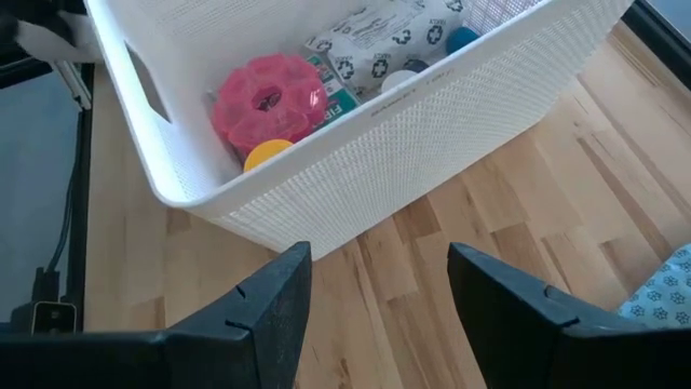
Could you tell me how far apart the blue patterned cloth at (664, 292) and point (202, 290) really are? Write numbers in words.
Forty-three centimetres
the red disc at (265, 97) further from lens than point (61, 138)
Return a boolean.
False
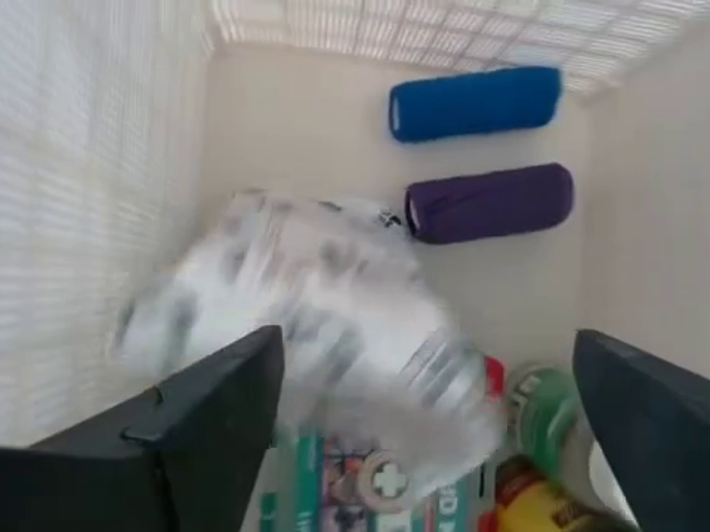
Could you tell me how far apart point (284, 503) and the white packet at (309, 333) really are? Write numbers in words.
Thirteen centimetres
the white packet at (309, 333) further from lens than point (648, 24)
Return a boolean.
False
